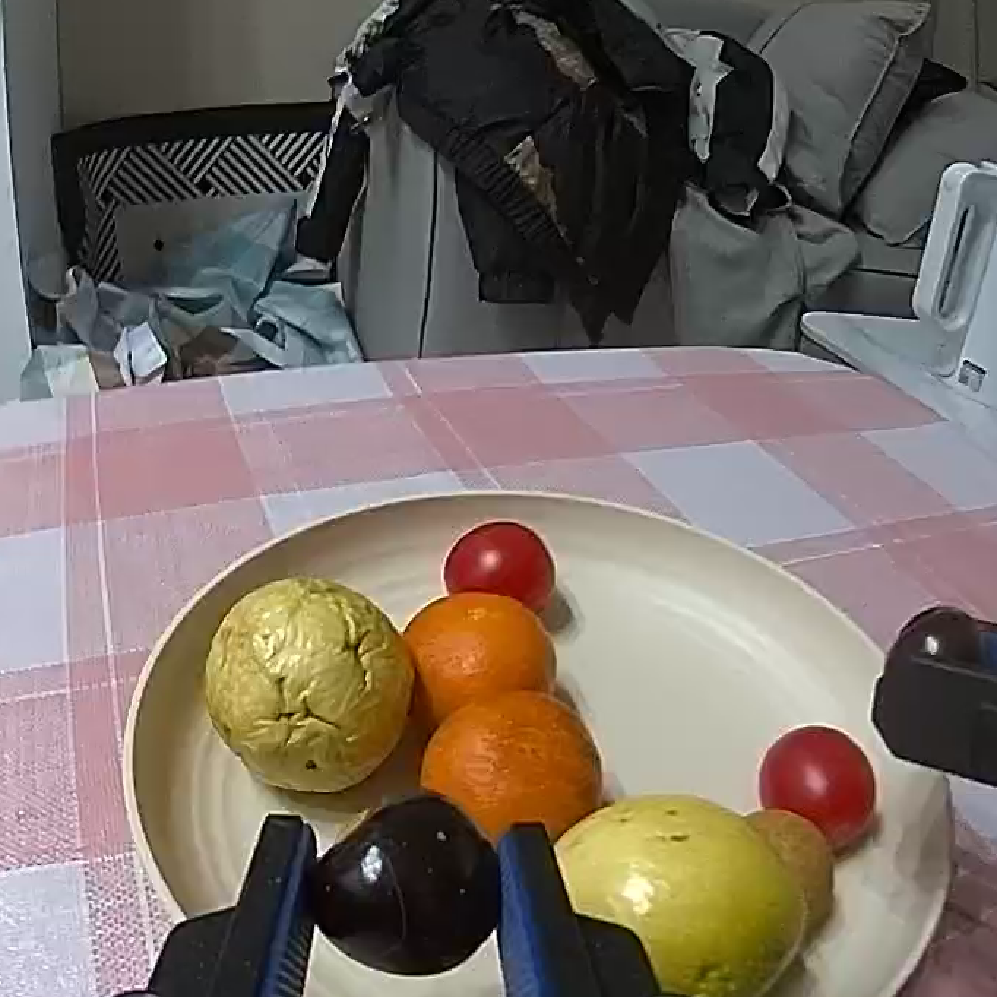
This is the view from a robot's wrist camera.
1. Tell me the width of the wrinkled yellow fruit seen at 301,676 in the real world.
about 4.6 cm
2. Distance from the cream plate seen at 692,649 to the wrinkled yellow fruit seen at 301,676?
about 12.7 cm
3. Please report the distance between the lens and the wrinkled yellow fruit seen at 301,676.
about 18.5 cm
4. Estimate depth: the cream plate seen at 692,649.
about 25.6 cm
